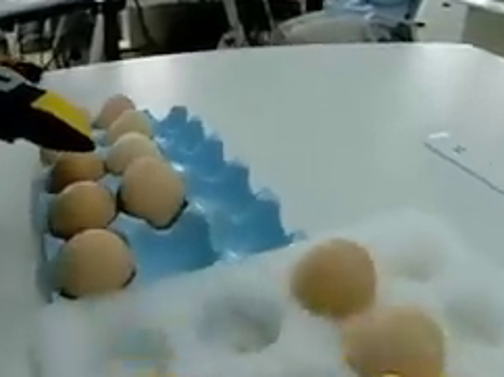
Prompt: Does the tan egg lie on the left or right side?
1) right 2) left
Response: 1

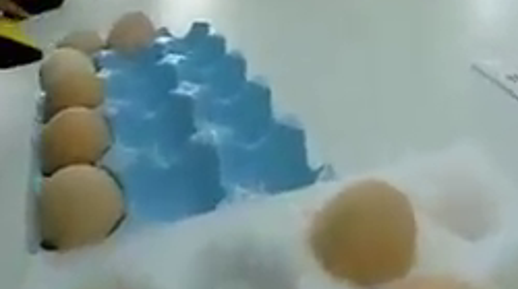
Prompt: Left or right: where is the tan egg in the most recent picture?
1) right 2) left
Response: 1

